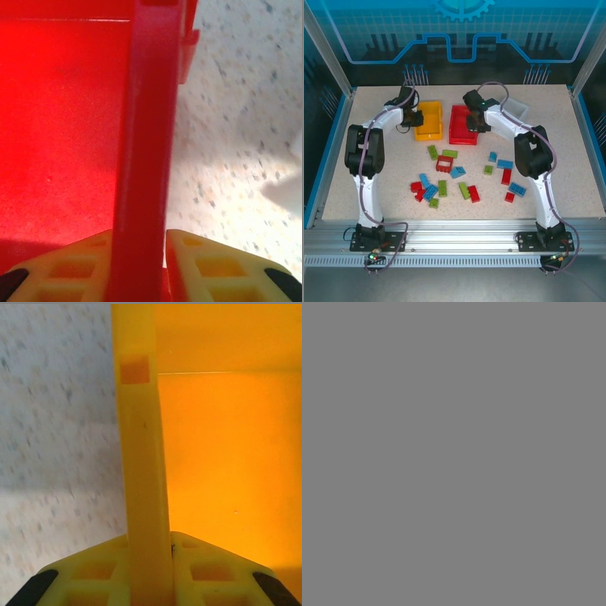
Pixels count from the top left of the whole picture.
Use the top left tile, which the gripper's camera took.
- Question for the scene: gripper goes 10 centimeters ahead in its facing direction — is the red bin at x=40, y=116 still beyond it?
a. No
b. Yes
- a
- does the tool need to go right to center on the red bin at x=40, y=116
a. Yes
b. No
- b
